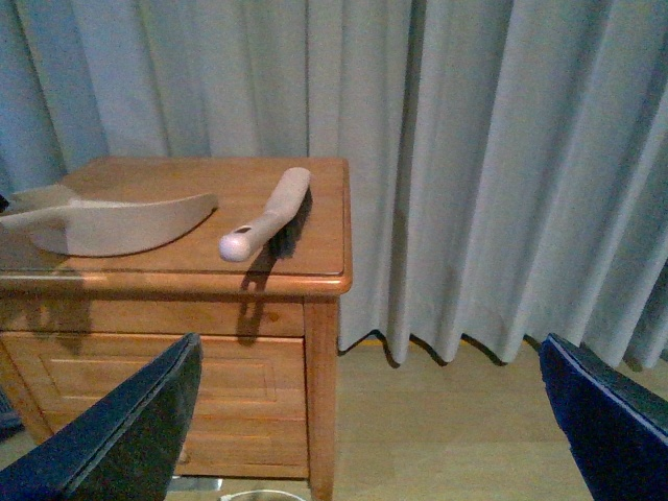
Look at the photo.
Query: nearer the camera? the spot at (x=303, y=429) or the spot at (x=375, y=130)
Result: the spot at (x=303, y=429)
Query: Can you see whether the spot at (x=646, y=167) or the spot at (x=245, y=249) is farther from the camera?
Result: the spot at (x=646, y=167)
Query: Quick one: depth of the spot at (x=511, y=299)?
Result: 94.3 cm
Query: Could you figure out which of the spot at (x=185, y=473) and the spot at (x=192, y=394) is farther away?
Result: the spot at (x=185, y=473)
